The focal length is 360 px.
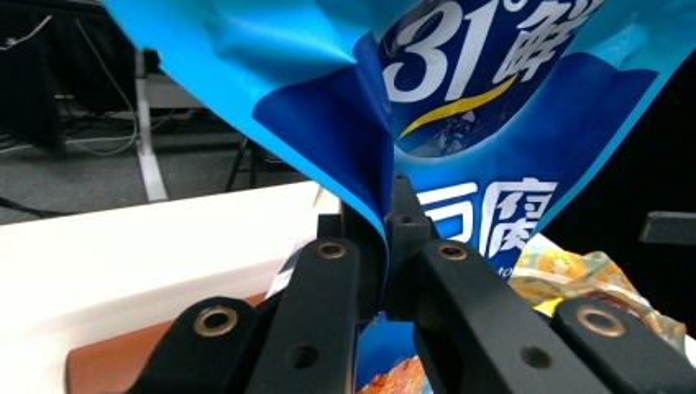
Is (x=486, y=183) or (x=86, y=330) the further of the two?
(x=86, y=330)

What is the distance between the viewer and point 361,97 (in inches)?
2.96

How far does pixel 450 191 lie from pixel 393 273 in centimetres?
6.5

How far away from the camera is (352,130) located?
80 millimetres

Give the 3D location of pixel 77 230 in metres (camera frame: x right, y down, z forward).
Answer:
(-0.310, 0.038, 0.406)

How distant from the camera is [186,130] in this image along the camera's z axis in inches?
75.94

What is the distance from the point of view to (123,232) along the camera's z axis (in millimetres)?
416

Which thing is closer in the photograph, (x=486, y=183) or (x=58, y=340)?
(x=486, y=183)

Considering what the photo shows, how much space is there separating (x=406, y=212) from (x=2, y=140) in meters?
1.980

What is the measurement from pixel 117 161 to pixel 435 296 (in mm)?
1831

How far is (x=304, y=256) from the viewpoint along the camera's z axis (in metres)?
0.074

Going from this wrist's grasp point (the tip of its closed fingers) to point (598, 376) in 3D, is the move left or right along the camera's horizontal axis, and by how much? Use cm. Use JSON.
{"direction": "right", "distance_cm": 2.5}

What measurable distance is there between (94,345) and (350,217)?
24.5 centimetres

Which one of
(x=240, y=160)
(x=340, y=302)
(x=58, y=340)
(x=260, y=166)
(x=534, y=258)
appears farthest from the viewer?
(x=240, y=160)

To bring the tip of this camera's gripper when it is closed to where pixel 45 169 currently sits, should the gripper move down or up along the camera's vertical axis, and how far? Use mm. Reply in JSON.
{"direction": "up", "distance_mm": 117}

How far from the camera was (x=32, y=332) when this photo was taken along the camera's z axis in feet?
0.739

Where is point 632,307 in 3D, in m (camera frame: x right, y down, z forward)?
(0.295, 0.115, 0.366)

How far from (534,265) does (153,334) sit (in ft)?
1.184

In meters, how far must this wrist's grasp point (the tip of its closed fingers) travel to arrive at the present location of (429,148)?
0.035

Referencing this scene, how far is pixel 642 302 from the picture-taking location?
368 millimetres

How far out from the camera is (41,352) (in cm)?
23.4

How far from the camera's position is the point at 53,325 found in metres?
0.230

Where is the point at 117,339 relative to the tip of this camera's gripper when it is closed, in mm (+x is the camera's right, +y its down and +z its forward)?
(-170, 91, 132)

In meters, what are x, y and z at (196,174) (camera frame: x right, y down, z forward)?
(-0.698, -0.103, 1.633)

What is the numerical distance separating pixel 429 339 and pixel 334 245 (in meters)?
0.027

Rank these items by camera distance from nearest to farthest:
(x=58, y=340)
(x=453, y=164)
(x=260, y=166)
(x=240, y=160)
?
(x=453, y=164) < (x=58, y=340) < (x=260, y=166) < (x=240, y=160)

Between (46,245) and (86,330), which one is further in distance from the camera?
(46,245)
